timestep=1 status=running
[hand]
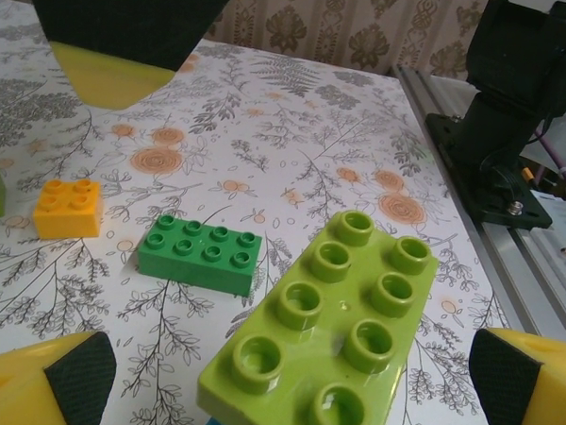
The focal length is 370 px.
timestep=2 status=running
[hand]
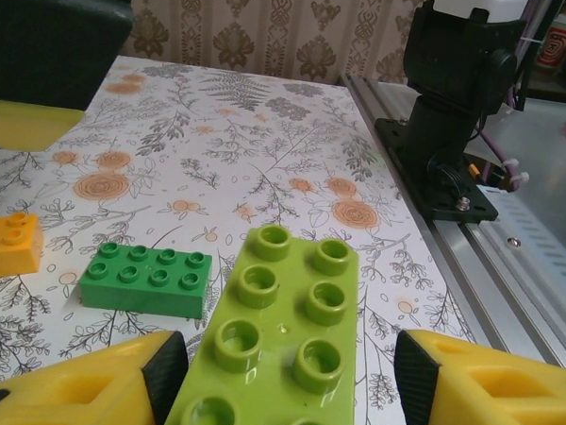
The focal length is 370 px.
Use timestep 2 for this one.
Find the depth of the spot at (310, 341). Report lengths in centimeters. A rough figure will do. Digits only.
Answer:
7
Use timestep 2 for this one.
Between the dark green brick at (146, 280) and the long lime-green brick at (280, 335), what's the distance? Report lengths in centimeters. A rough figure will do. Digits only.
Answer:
14
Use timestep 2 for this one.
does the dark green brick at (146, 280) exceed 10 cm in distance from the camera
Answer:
yes
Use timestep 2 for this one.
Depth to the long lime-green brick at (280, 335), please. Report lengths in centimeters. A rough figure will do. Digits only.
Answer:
8
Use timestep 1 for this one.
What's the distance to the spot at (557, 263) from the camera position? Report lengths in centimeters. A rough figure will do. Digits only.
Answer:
28
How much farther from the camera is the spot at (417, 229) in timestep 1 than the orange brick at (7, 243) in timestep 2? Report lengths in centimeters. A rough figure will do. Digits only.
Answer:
9
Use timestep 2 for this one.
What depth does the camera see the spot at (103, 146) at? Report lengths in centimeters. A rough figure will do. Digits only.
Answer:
33
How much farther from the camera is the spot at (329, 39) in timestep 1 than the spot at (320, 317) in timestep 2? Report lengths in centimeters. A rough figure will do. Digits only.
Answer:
53
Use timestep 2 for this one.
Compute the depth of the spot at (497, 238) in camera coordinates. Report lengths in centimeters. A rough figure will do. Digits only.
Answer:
31
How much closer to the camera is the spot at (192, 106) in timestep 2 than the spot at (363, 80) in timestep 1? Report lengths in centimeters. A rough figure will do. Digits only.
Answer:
10
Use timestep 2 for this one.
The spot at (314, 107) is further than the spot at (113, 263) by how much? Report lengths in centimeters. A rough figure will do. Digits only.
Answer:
30
